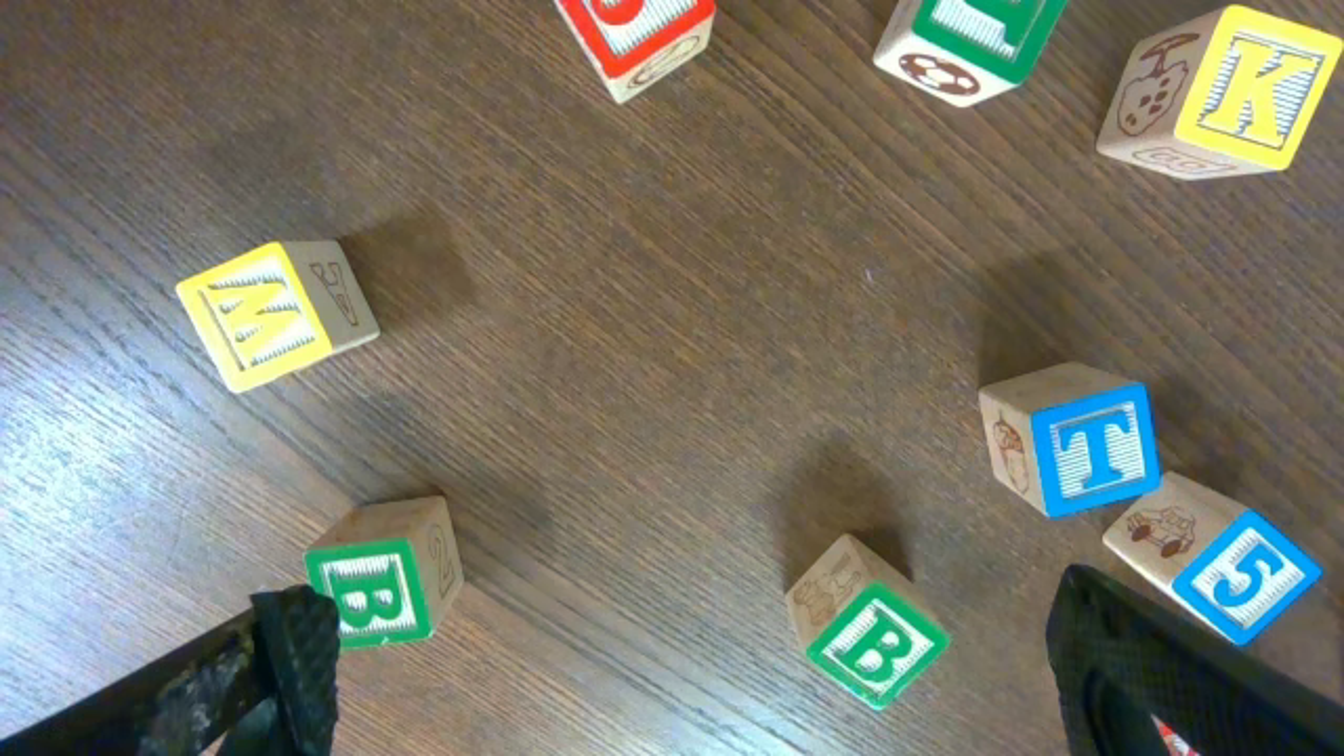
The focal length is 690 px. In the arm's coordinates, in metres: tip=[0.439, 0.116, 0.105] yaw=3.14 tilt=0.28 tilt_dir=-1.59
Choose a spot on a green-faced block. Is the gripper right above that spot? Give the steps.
Green-faced block: pixel (874, 639)
Where the gripper would land: (668, 424)
Gap right in the image ≈ 0.056 m
Gap up in the image ≈ -0.054 m
Image right, in the arm's axes = (cos(yaw), sin(yaw)) = (cos(3.14), sin(3.14)) = (-1.000, 0.002)
Image up, in the arm's axes = (-sin(yaw), cos(yaw)) = (-0.002, -1.000)
Move = gap right × image right + gap up × image up = 0.056 × (-1.000, 0.002) + (-0.054) × (-0.002, -1.000) = (-0.056, 0.054) m
Goal = tip + move = (0.439, 0.116) + (-0.056, 0.054) = (0.383, 0.170) m
Distance to move = √((-0.056)² + 0.054²) = 0.078 m
Lined up (within 0.02 m)? 0.078 ≥ 0.02, so no
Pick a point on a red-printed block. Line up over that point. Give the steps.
Red-printed block: pixel (641, 34)
Where the gripper would land: (668, 424)
Gap right in the image ≈ -0.007 m
Gap up in the image ≈ 0.100 m
Image right, in the arm's axes = (cos(yaw), sin(yaw)) = (cos(3.14), sin(3.14)) = (-1.000, 0.002)
Image up, in the arm's axes = (-sin(yaw), cos(yaw)) = (-0.002, -1.000)
Move = gap right × image right + gap up × image up = -0.007 × (-1.000, 0.002) + 0.100 × (-0.002, -1.000) = (0.007, -0.100) m
Goal = tip + move = (0.439, 0.116) + (0.007, -0.100) = (0.446, 0.016) m
Distance to move = √(0.007² + (-0.100)²) = 0.100 m
Lined up before moving (within 0.02 m)? 0.100 ≥ 0.02, so no
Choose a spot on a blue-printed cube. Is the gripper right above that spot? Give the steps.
Blue-printed cube: pixel (1065, 416)
Where the gripper would land: (668, 424)
Gap right in the image ≈ 0.102 m
Gap up in the image ≈ 0.010 m
Image right, in the arm's axes = (cos(yaw), sin(yaw)) = (cos(3.14), sin(3.14)) = (-1.000, 0.002)
Image up, in the arm's axes = (-sin(yaw), cos(yaw)) = (-0.002, -1.000)
Move = gap right × image right + gap up × image up = 0.102 × (-1.000, 0.002) + 0.010 × (-0.002, -1.000) = (-0.102, -0.010) m
Goal = tip + move = (0.439, 0.116) + (-0.102, -0.010) = (0.337, 0.106) m
Distance to move = √((-0.102)² + (-0.010)²) = 0.102 m
Lined up (within 0.02 m)? 0.102 ≥ 0.02, so no
